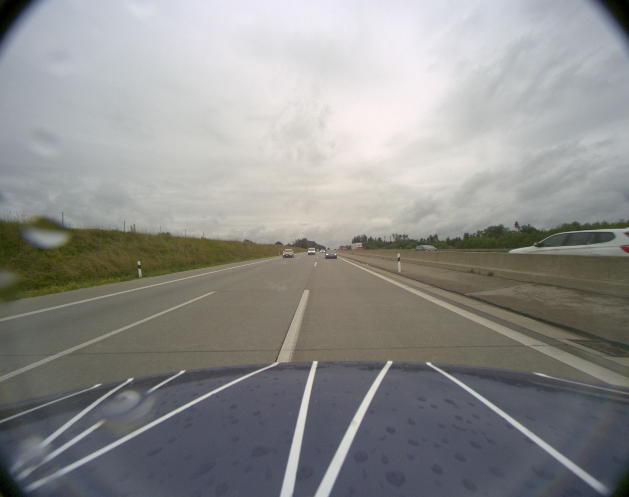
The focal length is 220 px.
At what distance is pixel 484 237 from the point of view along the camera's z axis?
210 ft

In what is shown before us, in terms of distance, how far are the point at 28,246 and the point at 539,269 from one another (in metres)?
24.9

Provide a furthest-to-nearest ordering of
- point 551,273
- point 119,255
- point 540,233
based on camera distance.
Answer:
point 540,233, point 119,255, point 551,273

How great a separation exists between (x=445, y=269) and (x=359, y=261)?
14.7 meters

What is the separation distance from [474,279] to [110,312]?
1277 centimetres

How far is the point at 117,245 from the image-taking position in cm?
1870

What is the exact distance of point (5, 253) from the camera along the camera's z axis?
12.0 meters

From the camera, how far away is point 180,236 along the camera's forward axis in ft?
102

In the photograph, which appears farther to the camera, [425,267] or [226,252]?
[226,252]

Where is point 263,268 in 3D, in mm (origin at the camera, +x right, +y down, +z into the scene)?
(-4542, 1535, 19344)

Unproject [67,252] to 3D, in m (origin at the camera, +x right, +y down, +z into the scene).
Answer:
(-16.32, 0.11, 14.51)

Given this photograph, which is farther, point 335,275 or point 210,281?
point 335,275

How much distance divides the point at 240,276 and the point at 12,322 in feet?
29.4

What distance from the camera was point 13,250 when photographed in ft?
41.1

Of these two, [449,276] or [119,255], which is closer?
[449,276]

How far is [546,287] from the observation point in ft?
21.0

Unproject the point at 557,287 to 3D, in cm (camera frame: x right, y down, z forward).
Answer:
(668, 101, 611)

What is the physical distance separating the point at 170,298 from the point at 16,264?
1130 centimetres

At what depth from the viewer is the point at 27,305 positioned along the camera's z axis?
305 inches

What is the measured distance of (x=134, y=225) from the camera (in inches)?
920

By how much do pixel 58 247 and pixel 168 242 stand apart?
1186 centimetres

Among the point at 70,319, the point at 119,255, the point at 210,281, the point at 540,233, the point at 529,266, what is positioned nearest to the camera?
the point at 70,319

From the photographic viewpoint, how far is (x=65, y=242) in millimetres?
15363
